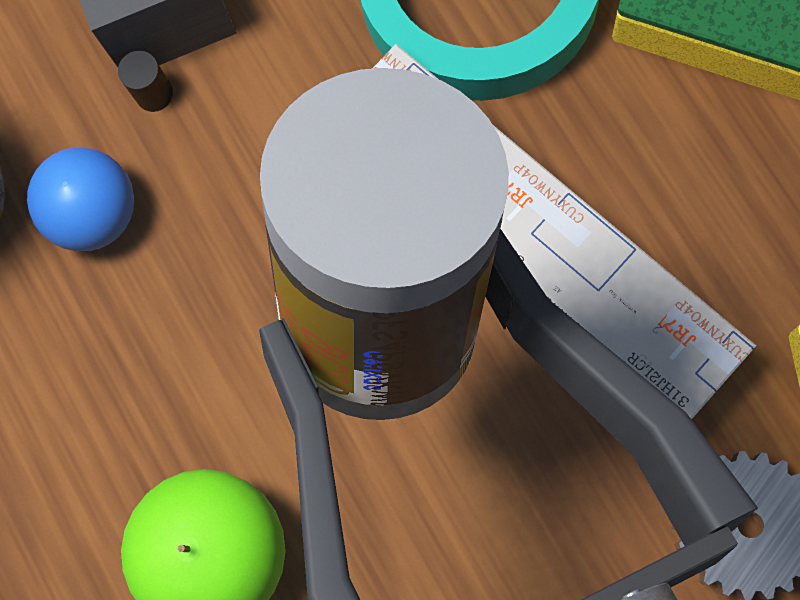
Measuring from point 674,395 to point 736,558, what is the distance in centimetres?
6.8

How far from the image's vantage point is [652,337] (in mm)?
512

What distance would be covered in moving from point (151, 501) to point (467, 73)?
8.38 inches

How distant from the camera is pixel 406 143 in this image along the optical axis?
32.3 centimetres

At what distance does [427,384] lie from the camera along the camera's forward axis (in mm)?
379

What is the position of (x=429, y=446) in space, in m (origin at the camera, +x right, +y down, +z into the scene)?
(0.012, 0.059, 0.543)

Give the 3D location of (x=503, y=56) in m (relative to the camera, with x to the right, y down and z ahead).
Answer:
(0.043, -0.100, 0.550)

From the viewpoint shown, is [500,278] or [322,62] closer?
[500,278]

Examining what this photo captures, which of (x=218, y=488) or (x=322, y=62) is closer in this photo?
(x=218, y=488)

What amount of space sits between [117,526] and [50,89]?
0.632 feet

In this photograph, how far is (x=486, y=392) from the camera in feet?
1.791

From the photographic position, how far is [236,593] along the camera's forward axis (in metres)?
0.488

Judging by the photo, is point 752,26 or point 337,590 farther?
point 752,26

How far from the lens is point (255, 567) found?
1.609 ft

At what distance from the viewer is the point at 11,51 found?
59.1 cm

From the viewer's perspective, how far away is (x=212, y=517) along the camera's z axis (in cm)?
48.8

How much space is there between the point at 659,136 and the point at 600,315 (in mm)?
95

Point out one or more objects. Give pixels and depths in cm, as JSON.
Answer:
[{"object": "bottle", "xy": [383, 235], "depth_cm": 31.3}]
